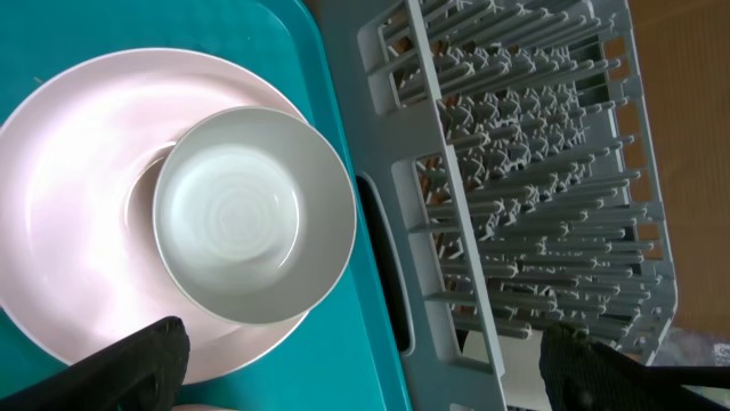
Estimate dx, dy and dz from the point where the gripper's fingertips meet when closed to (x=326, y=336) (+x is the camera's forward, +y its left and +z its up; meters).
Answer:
(0.183, 0.028, -0.064)

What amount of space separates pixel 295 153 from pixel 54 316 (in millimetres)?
149

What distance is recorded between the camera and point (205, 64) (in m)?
0.22

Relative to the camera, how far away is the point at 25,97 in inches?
7.13

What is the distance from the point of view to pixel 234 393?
231 mm

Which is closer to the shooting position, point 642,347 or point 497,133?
point 497,133

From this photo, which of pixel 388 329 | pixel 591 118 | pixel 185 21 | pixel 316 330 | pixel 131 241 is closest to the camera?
pixel 131 241

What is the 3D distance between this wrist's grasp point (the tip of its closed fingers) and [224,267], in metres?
0.16

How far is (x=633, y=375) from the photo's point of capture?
0.07 meters

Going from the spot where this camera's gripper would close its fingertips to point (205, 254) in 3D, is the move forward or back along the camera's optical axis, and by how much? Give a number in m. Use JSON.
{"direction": "forward", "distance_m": 0.127}

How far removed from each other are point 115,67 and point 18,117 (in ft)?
0.16

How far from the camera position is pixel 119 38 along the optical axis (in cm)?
20.9

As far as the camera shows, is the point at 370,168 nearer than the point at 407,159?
No

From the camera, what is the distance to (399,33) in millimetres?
240

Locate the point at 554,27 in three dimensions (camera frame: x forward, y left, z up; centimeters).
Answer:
(42.2, -21.7, 20.5)

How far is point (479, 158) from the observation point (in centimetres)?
38.7

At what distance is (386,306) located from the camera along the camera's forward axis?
30.0 cm

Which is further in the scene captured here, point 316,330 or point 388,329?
point 388,329

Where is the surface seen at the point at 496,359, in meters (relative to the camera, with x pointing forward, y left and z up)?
(0.247, -0.088, -0.102)

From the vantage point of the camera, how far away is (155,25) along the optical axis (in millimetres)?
222

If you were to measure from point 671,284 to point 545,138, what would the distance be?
0.31 meters

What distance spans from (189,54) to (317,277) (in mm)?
154

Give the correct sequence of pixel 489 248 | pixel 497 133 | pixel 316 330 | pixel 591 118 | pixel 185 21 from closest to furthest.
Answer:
pixel 185 21 < pixel 316 330 < pixel 489 248 < pixel 497 133 < pixel 591 118

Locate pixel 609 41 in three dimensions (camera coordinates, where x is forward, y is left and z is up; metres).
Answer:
(0.536, -0.356, 0.241)

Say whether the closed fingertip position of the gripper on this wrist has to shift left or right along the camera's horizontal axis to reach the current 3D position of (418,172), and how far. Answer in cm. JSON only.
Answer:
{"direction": "right", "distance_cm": 3.8}

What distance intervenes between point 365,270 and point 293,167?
0.10m

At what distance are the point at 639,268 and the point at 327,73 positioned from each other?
0.56 metres
